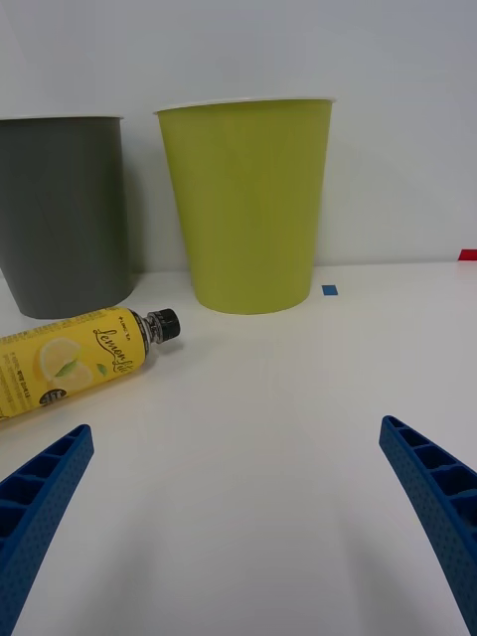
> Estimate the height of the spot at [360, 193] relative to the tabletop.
Approx. 111 mm
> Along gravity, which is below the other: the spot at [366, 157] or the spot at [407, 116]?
The spot at [366, 157]
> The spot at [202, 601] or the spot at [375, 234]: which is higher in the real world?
The spot at [375, 234]
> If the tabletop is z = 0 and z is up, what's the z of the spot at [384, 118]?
Approx. 210 mm
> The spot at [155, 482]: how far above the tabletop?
Approx. 0 mm
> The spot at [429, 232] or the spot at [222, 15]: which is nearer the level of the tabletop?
The spot at [429, 232]
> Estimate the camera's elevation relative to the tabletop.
Approx. 202 mm
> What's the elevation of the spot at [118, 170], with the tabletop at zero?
Approx. 167 mm
